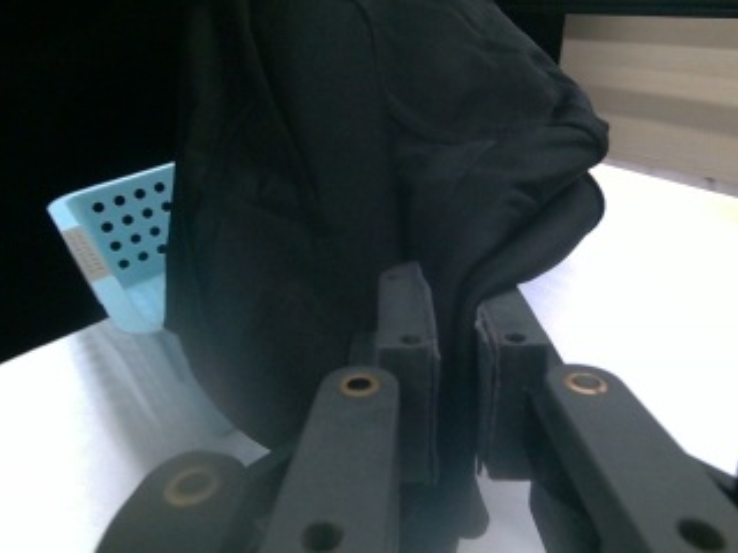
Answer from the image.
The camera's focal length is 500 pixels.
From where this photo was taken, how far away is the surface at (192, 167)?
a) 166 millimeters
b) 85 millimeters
a)
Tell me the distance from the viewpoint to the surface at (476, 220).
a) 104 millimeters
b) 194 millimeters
a)
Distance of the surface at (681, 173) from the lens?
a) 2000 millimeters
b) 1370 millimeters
b)
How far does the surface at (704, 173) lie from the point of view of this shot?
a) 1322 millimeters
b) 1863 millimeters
a)
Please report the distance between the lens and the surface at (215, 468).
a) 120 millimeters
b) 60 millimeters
b)
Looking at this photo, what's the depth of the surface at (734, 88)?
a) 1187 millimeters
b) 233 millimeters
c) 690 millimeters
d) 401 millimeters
a)
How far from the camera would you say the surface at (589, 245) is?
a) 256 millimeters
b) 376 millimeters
b)
